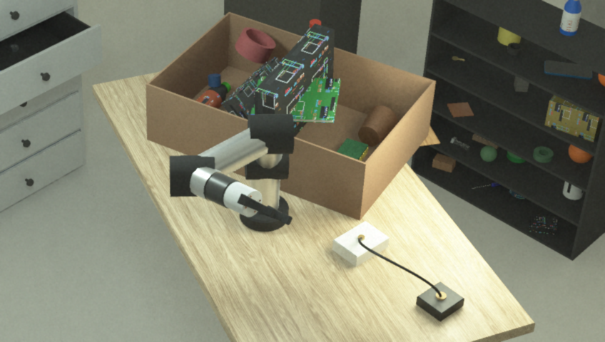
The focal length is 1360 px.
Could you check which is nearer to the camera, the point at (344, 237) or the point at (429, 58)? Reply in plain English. The point at (344, 237), it seems.
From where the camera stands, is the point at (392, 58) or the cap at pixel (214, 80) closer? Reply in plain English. The cap at pixel (214, 80) is closer to the camera.
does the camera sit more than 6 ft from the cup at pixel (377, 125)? yes
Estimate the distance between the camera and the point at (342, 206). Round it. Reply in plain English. Its depth is about 11 ft.
